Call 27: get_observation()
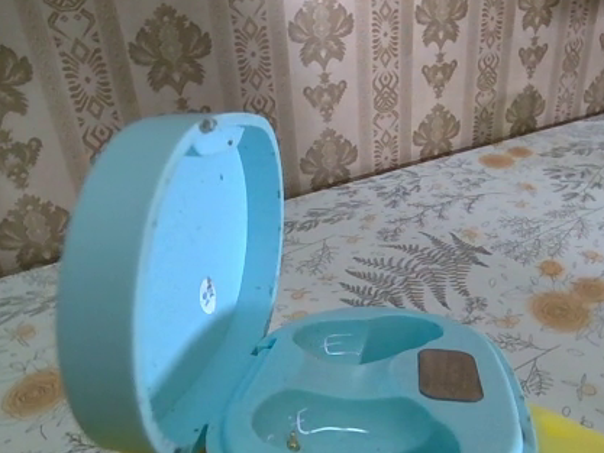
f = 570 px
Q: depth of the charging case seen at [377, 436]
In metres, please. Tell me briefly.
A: About 0.070 metres from the camera.
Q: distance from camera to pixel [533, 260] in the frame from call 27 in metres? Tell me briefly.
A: Approximately 0.462 metres.
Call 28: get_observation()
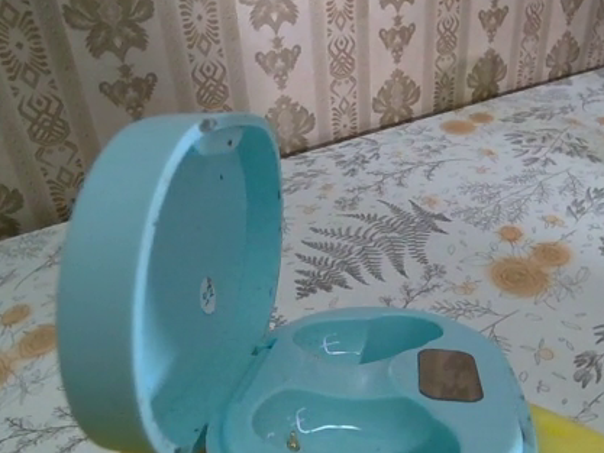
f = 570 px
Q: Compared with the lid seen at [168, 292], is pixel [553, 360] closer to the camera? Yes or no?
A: No
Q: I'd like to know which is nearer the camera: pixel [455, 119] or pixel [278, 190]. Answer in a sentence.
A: Pixel [278, 190] is closer to the camera.
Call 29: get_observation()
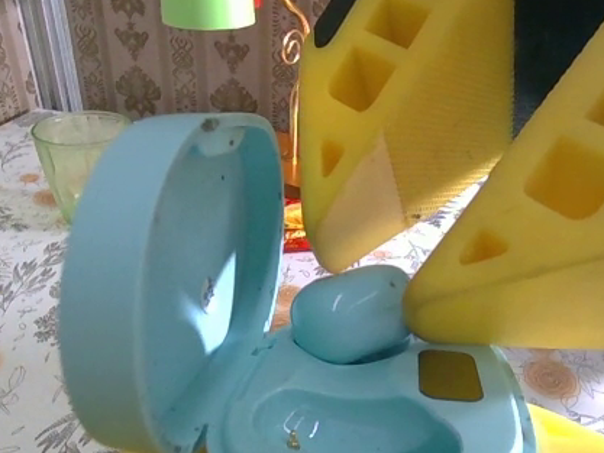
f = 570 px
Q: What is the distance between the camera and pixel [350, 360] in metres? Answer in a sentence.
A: It's 0.083 metres away.
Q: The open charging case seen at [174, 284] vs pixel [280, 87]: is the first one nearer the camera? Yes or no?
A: Yes
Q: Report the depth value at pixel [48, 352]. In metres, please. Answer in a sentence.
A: It's about 0.409 metres away.
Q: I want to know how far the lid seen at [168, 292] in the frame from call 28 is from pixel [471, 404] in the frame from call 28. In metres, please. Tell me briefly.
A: About 0.042 metres.
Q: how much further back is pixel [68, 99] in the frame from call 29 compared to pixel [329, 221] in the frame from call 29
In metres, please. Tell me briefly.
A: By about 0.756 metres.
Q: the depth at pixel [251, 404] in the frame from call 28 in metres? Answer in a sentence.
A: Pixel [251, 404] in the frame from call 28 sits about 0.071 metres away.
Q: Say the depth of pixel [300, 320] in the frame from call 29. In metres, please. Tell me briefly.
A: Around 0.086 metres.
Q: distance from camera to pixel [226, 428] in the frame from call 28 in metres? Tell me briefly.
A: Roughly 0.067 metres.
